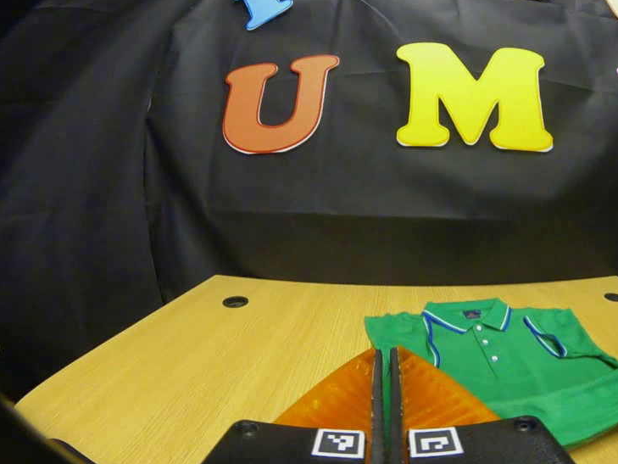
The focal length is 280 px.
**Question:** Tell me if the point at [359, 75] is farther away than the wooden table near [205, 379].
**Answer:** Yes.

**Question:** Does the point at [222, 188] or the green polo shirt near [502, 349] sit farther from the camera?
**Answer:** The point at [222, 188].

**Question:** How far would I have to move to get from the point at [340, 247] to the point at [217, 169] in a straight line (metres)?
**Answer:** 0.375 m.

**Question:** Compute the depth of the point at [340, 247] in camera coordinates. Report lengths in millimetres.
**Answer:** 568 mm.

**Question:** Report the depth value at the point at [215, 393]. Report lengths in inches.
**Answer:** 10.6 in.

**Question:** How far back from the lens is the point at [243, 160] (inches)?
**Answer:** 24.2 in.

